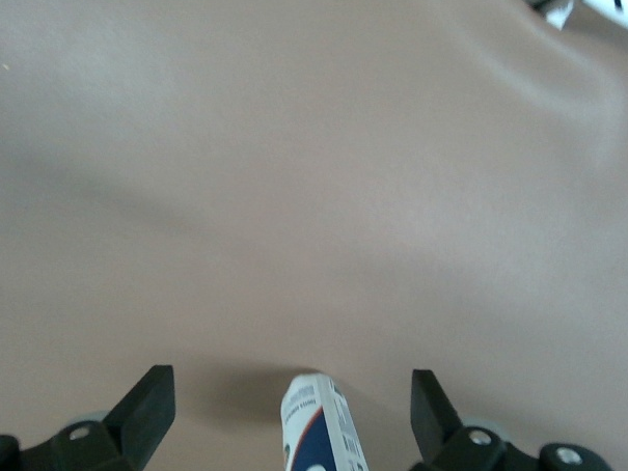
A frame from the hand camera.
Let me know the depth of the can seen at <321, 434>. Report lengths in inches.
14.0 inches

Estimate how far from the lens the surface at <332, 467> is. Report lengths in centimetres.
31.5 centimetres

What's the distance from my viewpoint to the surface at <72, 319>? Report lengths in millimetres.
437 millimetres

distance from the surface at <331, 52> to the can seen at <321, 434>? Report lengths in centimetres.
37.6 centimetres

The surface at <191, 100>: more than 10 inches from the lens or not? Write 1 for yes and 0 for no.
1

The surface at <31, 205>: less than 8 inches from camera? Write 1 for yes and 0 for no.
0

